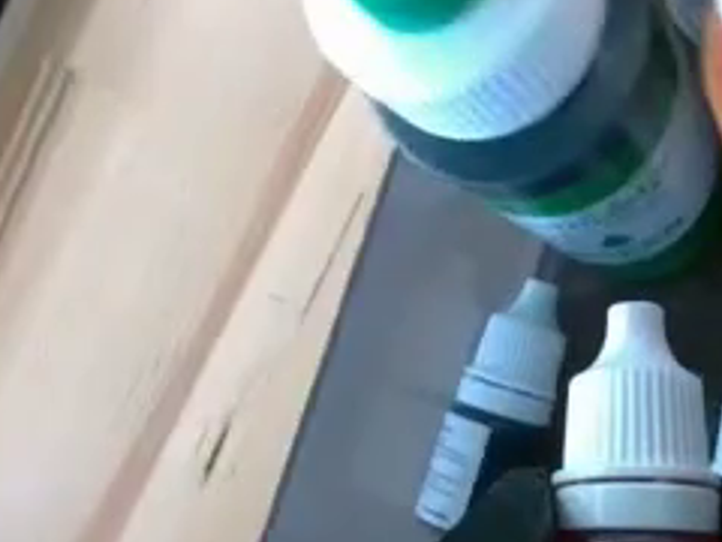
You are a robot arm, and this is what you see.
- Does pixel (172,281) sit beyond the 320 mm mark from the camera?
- No.
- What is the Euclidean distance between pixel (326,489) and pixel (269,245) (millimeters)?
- They're about 54 mm apart.
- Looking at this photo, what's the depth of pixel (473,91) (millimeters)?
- 97 mm or so.
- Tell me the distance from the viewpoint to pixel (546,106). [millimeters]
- Somewhere near 102 mm.
